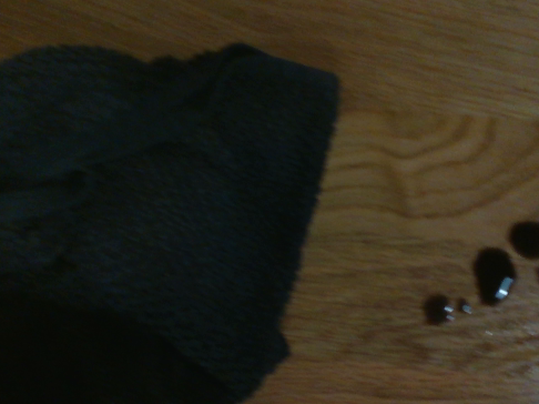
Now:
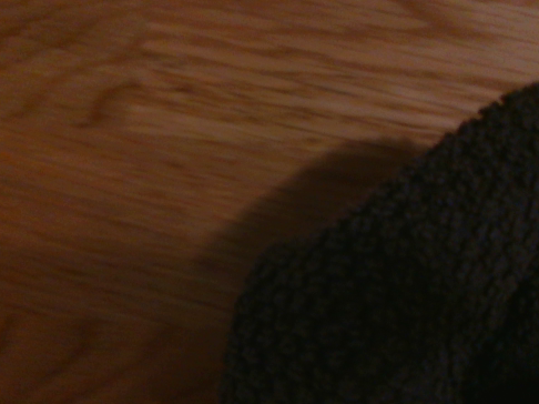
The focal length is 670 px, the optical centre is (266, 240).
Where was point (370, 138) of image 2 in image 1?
out of view
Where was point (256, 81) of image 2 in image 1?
out of view
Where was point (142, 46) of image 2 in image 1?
out of view
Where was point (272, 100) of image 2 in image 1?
out of view
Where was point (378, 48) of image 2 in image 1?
out of view
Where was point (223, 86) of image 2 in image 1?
out of view
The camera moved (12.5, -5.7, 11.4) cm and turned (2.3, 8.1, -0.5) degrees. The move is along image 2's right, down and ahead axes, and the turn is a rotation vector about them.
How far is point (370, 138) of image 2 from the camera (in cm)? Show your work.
In image 1: out of view, so can't triangulate
Depth by eye ≈ 18.2 cm
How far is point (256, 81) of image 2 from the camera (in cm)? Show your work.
In image 1: out of view, so can't triangulate
Depth by eye ≈ 18.2 cm
